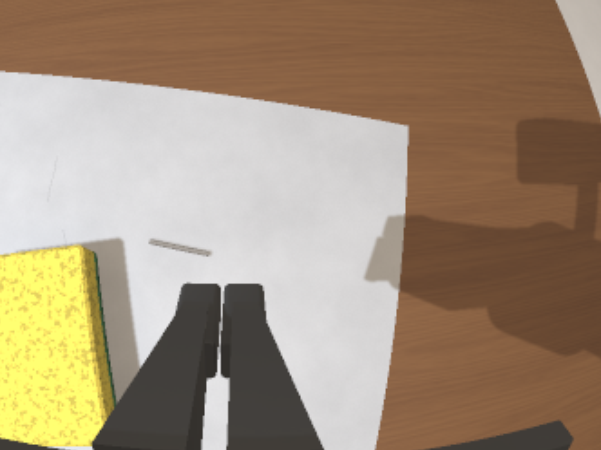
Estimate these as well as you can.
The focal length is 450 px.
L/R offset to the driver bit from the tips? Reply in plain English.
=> Roughly 32 mm left.
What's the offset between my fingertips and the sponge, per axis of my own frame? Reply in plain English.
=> Looks like 103 mm left, 83 mm down and 80 mm forward.
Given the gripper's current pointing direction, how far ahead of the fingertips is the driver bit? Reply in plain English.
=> I'd say 136 mm.
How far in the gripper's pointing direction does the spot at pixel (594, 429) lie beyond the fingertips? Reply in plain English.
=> I'd say 63 mm.
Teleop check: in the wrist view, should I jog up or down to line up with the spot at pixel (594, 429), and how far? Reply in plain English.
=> Around 178 mm down, I think.
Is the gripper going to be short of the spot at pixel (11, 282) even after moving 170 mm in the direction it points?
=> no
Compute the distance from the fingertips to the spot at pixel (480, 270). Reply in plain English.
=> Around 222 mm, I'd say.
